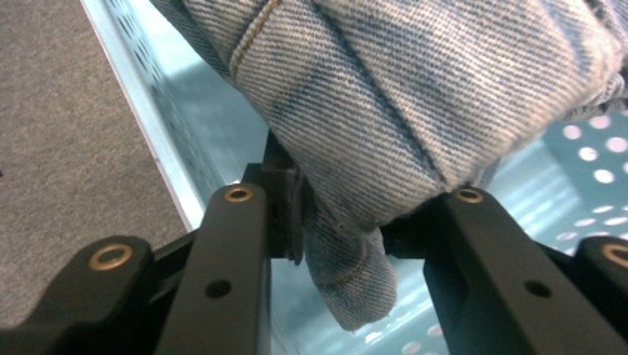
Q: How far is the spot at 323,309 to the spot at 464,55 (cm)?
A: Going straight from the spot at 323,309 to the spot at 464,55 covers 13.2 centimetres.
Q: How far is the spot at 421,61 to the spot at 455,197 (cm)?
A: Going straight from the spot at 421,61 to the spot at 455,197 covers 3.4 centimetres.
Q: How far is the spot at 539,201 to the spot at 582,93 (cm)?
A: Going straight from the spot at 539,201 to the spot at 582,93 covers 13.7 centimetres.
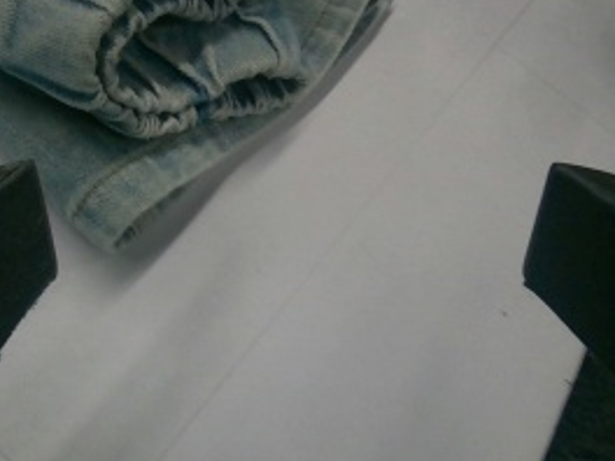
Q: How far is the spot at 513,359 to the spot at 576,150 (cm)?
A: Going straight from the spot at 513,359 to the spot at 576,150 covers 12.9 centimetres.
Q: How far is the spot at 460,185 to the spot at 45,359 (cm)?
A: Going straight from the spot at 460,185 to the spot at 45,359 covers 18.6 centimetres.
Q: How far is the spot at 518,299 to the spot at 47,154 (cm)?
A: Going straight from the spot at 518,299 to the spot at 47,154 covers 19.1 centimetres.
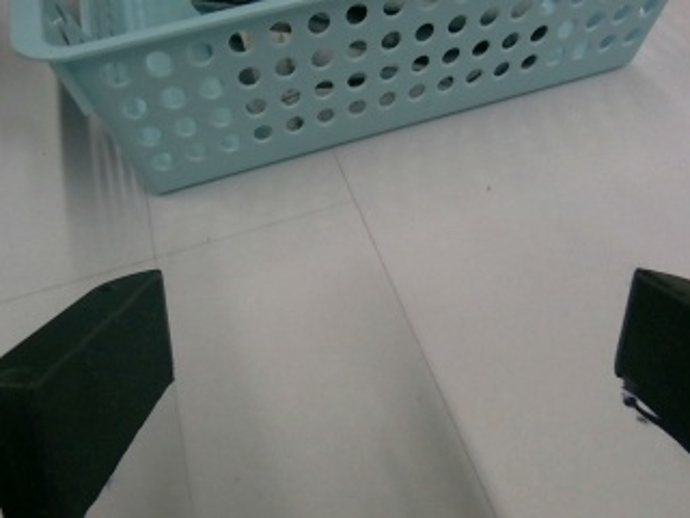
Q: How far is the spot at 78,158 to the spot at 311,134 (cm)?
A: Going straight from the spot at 78,158 to the spot at 311,134 covers 12.0 centimetres.
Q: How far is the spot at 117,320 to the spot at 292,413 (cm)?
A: Going straight from the spot at 117,320 to the spot at 292,413 covers 10.5 centimetres.
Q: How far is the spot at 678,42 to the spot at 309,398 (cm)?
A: Going straight from the spot at 678,42 to the spot at 309,398 covers 28.7 centimetres.
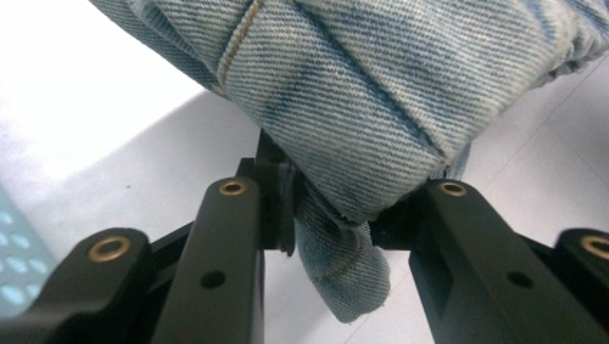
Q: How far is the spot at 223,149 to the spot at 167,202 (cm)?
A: Going straight from the spot at 223,149 to the spot at 167,202 covers 4.7 centimetres.
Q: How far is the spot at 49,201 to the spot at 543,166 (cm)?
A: Going straight from the spot at 49,201 to the spot at 543,166 covers 34.2 centimetres.
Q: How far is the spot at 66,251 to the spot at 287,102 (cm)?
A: Going straight from the spot at 66,251 to the spot at 287,102 covers 16.2 centimetres.
